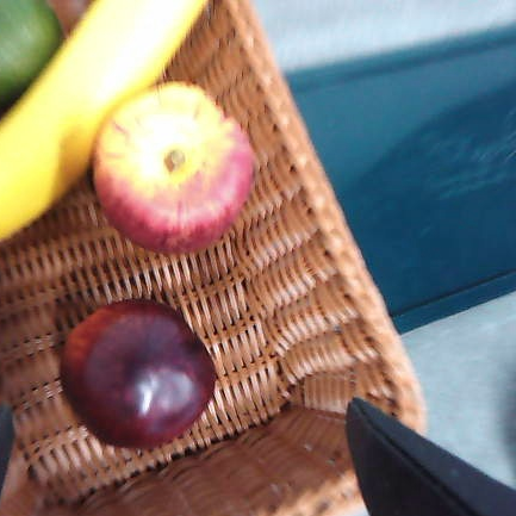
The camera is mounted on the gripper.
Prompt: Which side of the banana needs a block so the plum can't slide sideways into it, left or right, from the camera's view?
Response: right

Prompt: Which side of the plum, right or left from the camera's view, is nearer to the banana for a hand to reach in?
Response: left

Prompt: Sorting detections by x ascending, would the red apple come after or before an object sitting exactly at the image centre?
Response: before

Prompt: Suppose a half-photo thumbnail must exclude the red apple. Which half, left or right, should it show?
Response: right

